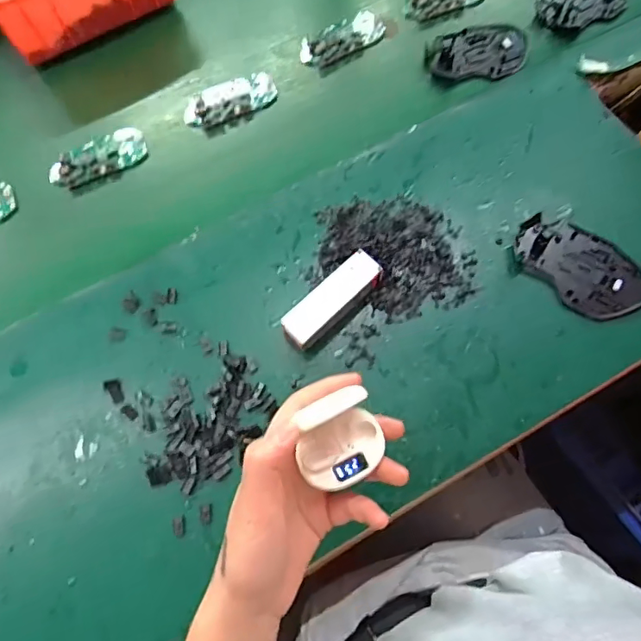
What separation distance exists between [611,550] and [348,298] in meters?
0.589

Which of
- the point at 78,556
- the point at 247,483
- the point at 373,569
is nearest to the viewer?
the point at 247,483

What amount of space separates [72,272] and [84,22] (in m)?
0.301

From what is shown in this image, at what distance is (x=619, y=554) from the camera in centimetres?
72.6

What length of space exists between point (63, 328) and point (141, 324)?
7.0cm

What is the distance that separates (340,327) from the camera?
0.457 metres

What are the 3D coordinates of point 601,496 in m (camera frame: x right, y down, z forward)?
(0.391, 0.243, 0.738)

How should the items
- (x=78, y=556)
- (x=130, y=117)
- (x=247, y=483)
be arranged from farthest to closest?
(x=130, y=117)
(x=78, y=556)
(x=247, y=483)

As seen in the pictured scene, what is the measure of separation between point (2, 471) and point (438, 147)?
0.485 meters

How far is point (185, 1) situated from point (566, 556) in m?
0.687

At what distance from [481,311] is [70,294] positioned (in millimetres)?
369

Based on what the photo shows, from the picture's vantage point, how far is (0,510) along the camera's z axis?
0.415 meters

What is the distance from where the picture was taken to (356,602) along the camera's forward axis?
1.459 ft

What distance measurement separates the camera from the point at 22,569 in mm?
402

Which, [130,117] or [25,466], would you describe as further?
[130,117]

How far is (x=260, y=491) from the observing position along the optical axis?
28.7 cm

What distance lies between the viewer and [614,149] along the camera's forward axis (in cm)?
49.3

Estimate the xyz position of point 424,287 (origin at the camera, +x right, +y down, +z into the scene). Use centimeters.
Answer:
(9.2, -3.0, 46.2)

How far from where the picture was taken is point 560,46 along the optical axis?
0.555 m

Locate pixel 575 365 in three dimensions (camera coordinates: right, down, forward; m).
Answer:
(0.213, 0.037, 0.439)

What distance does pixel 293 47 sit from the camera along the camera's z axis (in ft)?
1.892

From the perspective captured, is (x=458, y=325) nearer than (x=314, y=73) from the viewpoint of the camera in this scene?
Yes

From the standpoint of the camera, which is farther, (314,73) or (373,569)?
(314,73)
